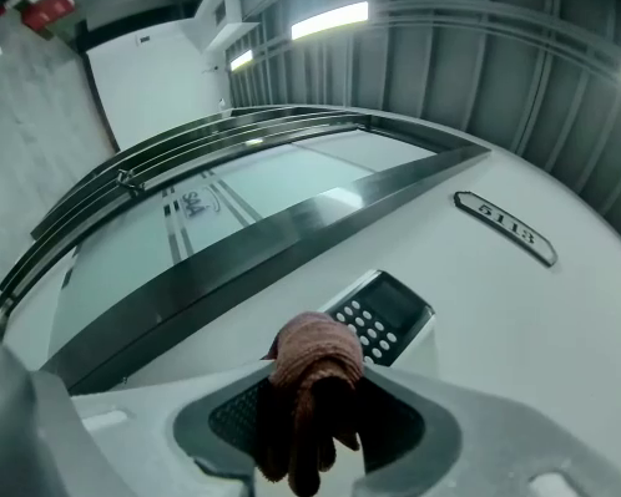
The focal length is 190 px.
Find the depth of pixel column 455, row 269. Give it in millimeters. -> 223 millimeters
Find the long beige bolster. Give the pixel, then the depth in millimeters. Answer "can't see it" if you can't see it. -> can't see it
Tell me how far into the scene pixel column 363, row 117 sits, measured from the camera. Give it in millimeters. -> 1126 millimeters
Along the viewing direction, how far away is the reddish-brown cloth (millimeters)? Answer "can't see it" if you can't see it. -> 70 millimeters
